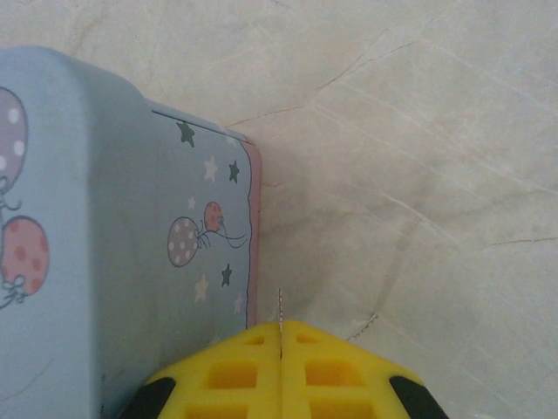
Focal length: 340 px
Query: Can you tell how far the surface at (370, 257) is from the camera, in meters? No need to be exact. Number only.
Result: 0.11
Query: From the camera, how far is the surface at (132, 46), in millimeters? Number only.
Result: 136
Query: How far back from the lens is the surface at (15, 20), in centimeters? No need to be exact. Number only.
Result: 16
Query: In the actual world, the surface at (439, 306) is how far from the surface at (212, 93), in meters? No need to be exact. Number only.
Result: 0.11
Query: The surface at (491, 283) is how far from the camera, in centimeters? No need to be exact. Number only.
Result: 10
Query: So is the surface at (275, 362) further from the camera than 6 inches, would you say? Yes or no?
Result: No
